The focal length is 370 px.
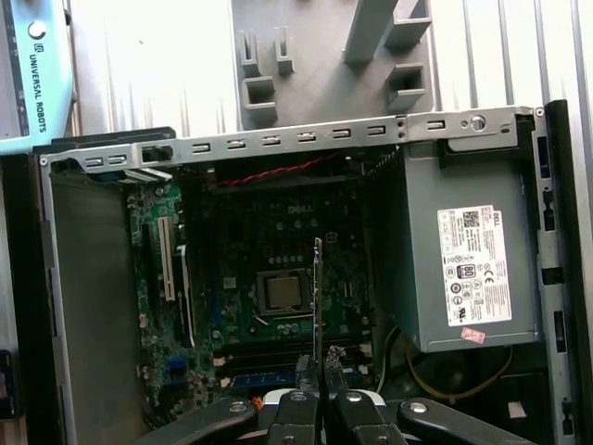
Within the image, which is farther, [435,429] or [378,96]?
[378,96]

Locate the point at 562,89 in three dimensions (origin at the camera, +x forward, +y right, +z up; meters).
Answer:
(0.393, 0.289, 0.149)

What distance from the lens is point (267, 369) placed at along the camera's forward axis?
14.93 inches

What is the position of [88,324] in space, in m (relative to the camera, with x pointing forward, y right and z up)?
(0.300, -0.170, -0.080)

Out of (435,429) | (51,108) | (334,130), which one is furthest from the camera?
(51,108)

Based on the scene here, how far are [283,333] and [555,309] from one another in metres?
0.238

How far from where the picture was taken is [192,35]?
1.310ft

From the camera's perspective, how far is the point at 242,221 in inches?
15.17

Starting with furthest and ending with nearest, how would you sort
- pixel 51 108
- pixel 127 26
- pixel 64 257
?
pixel 127 26, pixel 51 108, pixel 64 257

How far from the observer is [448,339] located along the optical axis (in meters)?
0.242

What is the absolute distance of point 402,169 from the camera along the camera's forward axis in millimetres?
249

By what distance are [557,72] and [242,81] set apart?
1.116 ft

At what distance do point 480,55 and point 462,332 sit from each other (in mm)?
312

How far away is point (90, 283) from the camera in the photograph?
310mm

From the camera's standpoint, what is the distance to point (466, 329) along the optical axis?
24.2cm

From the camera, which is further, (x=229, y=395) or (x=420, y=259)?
(x=229, y=395)

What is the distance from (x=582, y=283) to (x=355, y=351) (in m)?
0.212

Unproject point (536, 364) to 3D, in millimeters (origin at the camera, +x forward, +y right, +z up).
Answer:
(254, 168, -96)

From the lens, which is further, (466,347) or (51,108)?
(51,108)

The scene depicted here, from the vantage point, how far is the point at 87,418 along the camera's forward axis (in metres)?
0.287

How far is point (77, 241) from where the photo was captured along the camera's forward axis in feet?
0.976

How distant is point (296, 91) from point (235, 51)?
0.261 feet

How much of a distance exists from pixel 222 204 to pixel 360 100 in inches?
7.24
